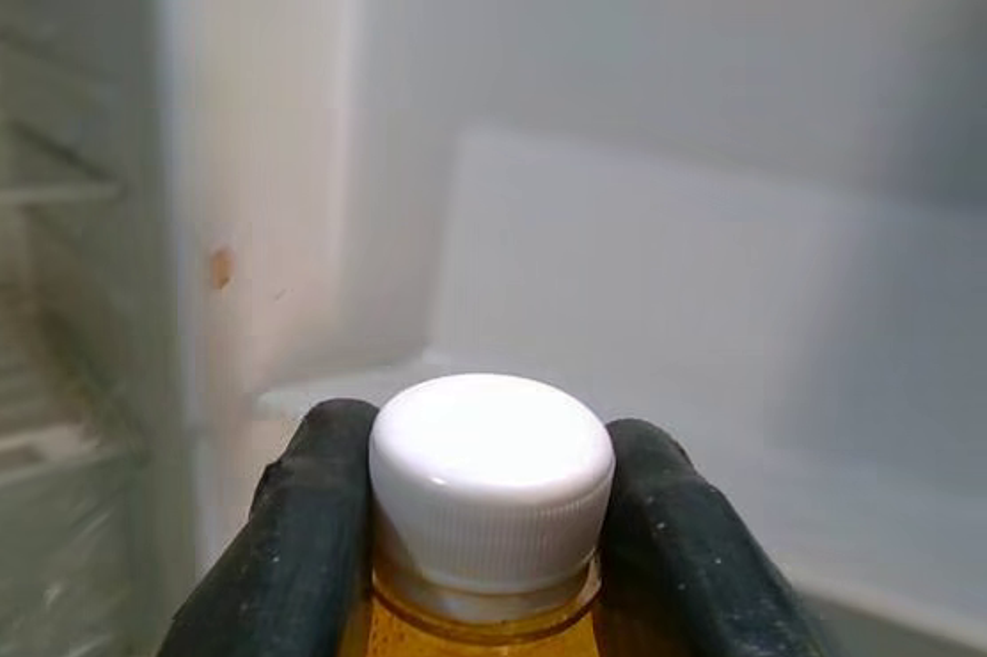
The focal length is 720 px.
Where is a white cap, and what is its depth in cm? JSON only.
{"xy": [490, 466], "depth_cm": 7.5}
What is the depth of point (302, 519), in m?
0.07
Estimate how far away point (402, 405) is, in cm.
8.6
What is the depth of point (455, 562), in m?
0.07
